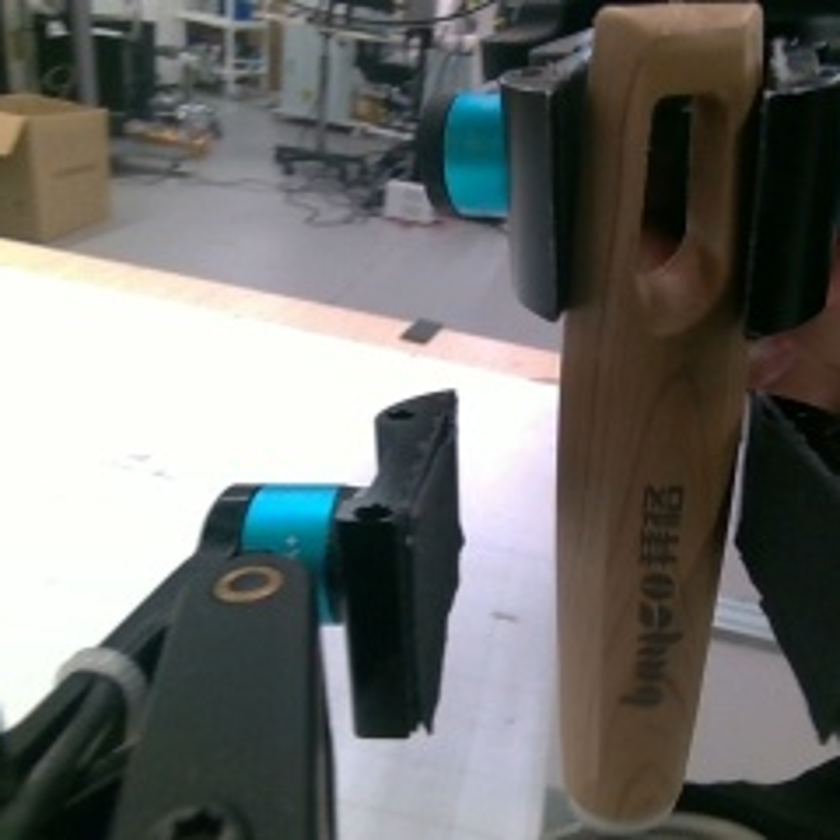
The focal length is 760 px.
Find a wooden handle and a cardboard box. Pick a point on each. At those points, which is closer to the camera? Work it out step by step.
Wooden handle: at (656, 341), depth ≈ 8.6 cm
Cardboard box: at (19, 145), depth ≈ 215.2 cm
Depths: 8.6 < 215.2
Answer: wooden handle
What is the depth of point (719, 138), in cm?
7.8
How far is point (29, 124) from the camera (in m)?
2.148
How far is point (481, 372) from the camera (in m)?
0.522
